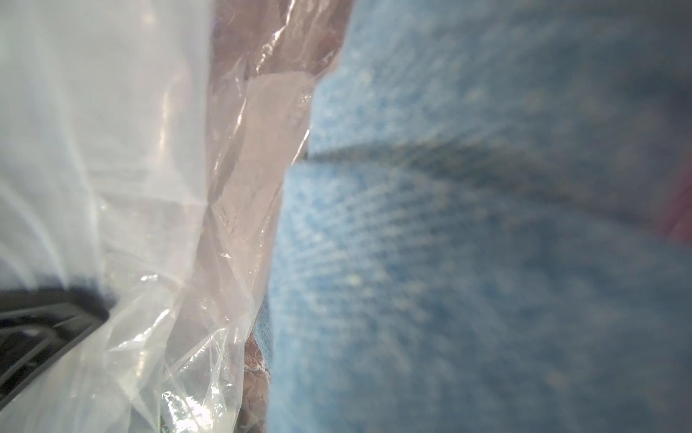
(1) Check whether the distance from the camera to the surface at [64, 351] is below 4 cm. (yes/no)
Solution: no
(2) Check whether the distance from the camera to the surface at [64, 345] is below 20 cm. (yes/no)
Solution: yes
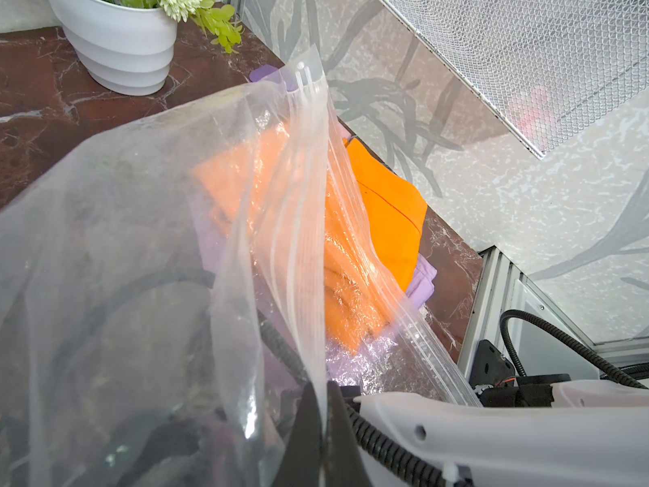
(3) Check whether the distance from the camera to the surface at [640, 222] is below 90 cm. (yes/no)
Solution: yes
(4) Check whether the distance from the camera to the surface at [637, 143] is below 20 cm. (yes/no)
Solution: no
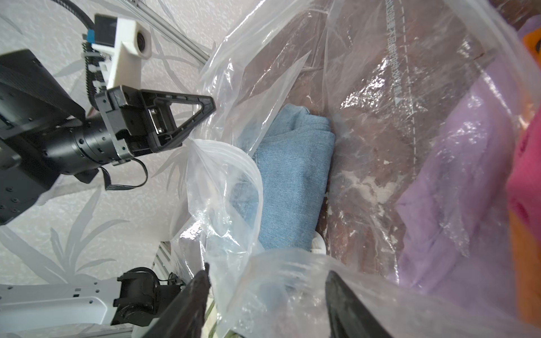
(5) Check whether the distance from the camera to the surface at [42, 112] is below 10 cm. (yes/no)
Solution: no
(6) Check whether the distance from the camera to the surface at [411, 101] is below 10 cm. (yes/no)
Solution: no
